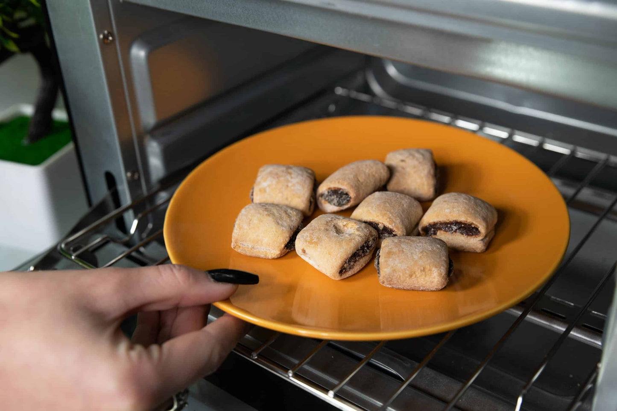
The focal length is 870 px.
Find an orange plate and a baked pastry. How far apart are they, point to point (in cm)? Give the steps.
Orange plate: at (361, 292), depth ≈ 41.7 cm
Baked pastry: at (336, 245), depth ≈ 42.3 cm
Gap across the image ≈ 2.5 cm
Depth gap = 42.3 - 41.7 = 0.6 cm
Total distance = √(gap across the image² + depth gap²) = √(2.5² + 0.6²) = 2.6 cm
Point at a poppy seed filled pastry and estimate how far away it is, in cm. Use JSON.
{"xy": [413, 263], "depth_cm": 41.0}
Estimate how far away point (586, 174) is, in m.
0.586
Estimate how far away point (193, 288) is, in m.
0.389
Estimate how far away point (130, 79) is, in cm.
49.6
